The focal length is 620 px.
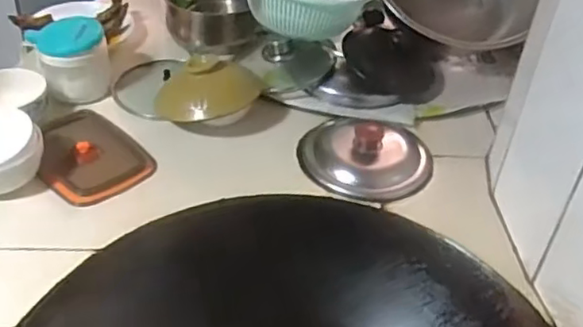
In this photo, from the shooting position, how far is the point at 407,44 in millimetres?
928

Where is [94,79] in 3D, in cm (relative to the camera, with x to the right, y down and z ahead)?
(-30.3, -12.9, 95.0)

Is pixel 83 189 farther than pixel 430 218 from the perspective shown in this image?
No

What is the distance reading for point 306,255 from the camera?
2.639 feet

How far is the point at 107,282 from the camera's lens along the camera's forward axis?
2.334 ft

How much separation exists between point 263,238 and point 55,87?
40.4 cm

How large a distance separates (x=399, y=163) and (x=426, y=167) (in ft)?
0.139

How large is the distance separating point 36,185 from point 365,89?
501 mm

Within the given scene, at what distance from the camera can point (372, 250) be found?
0.795 meters

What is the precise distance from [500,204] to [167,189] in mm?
438

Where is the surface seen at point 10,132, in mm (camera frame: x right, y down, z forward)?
(-359, -40, 790)

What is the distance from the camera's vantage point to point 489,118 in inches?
37.78

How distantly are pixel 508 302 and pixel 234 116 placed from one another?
43.3cm

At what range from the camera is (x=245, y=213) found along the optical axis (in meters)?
0.802

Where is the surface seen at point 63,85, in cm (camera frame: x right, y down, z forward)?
(-34.5, -11.8, 93.3)

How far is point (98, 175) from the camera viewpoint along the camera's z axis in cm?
82.1

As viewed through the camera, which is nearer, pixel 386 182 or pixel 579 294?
pixel 579 294

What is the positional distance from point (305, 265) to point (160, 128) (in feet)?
0.969

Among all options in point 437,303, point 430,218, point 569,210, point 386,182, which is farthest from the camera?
point 430,218

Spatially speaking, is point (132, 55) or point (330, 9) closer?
point (330, 9)

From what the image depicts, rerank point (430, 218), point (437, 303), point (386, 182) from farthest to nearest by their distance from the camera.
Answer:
point (430, 218) → point (386, 182) → point (437, 303)

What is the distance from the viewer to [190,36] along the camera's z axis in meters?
1.037

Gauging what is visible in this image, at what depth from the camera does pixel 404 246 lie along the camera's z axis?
0.785 meters
